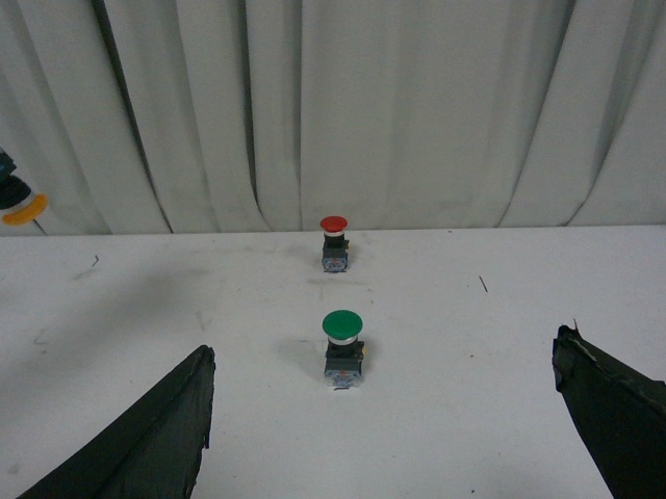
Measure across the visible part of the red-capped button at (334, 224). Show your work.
Real size ≈ 3.5 cm
Opposite edges: (321, 224), (347, 224)
Size in pixels = 347 − 321 = 26 px
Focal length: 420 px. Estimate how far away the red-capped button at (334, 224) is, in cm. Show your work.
Distance = focal length × real size / size in pixels = 420 × 3.5 / 26 = 56.5 cm
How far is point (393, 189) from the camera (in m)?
0.649
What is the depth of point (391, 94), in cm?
56.1
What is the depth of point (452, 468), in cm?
34.3
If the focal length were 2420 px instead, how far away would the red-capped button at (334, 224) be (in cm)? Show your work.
Distance = focal length × real size / size in pixels = 2420 × 3.5 / 26 = 325.8 cm
